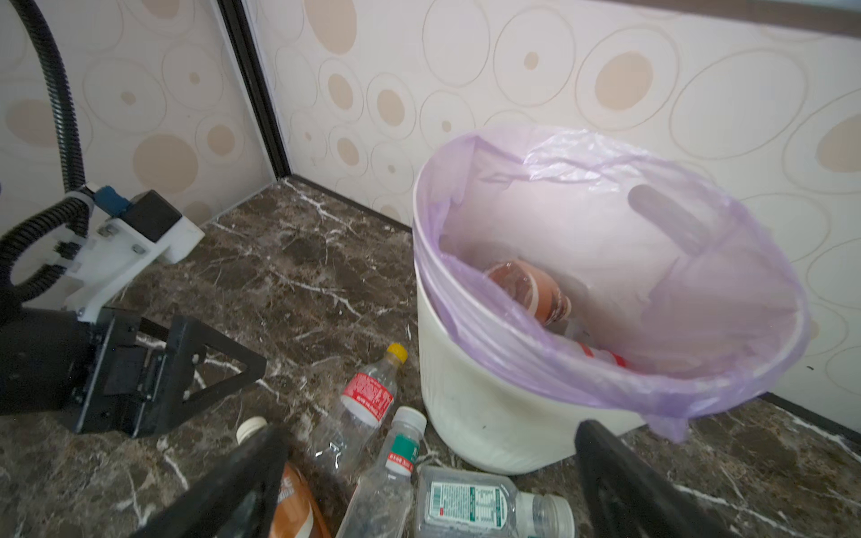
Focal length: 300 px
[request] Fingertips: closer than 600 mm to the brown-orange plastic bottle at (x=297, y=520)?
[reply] yes
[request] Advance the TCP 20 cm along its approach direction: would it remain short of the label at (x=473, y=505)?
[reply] no
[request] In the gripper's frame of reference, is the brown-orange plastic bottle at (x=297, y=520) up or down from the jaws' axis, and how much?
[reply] down 23.8 cm
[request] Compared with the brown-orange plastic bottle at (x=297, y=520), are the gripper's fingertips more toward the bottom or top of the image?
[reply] top
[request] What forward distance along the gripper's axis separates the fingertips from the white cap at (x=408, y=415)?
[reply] 18.2 cm
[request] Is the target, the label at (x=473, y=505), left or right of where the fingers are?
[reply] right
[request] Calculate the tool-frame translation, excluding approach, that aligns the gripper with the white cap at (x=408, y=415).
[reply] left 2.3 cm, down 22.1 cm
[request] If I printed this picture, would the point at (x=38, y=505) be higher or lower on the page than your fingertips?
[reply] lower
